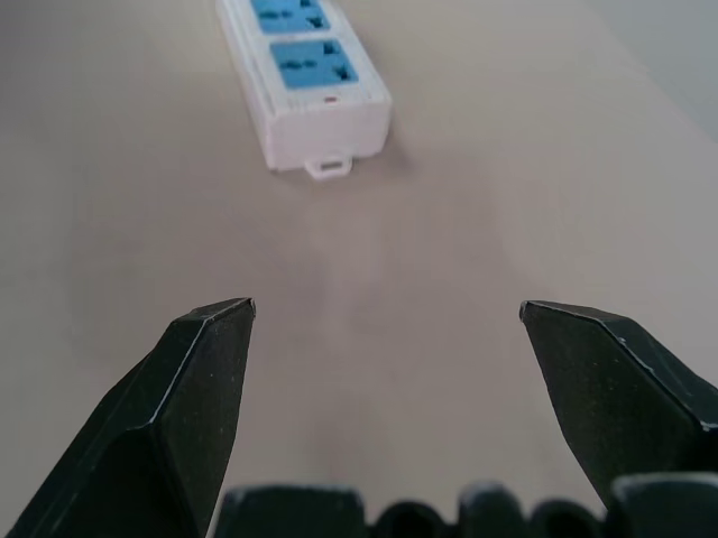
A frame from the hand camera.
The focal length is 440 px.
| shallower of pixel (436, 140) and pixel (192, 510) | pixel (192, 510) |
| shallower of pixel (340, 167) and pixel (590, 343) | pixel (590, 343) |
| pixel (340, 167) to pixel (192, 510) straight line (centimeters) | 17.0 |
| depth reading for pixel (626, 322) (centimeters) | 7.4 |
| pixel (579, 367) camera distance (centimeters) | 8.1 |
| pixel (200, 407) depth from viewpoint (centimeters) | 6.9 |
